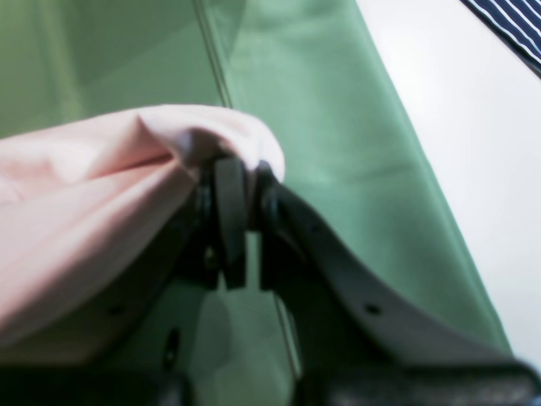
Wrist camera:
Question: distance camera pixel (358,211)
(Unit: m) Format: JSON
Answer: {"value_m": 0.280}

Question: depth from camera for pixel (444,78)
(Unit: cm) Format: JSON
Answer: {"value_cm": 33.6}

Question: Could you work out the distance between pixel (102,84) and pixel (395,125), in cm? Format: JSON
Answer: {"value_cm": 27.4}

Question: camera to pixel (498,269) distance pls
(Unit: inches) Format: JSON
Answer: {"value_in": 11.5}

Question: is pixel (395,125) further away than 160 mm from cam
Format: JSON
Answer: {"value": true}

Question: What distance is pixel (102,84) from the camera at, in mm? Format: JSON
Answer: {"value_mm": 264}

